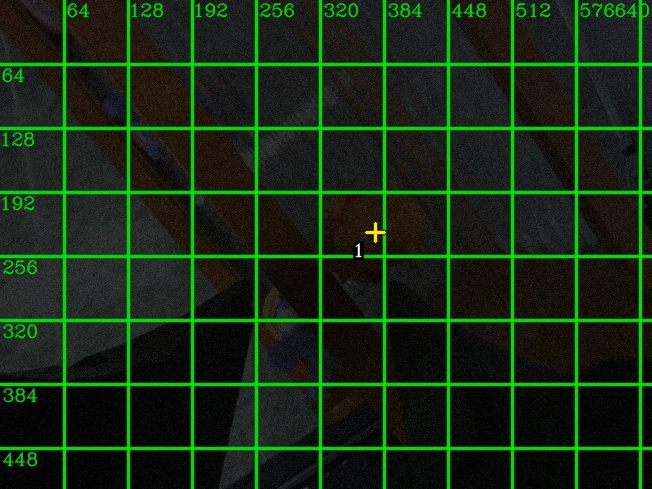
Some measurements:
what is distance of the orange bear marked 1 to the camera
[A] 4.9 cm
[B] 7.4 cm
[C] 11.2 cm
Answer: [C]
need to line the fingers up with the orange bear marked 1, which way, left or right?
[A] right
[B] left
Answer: [A]
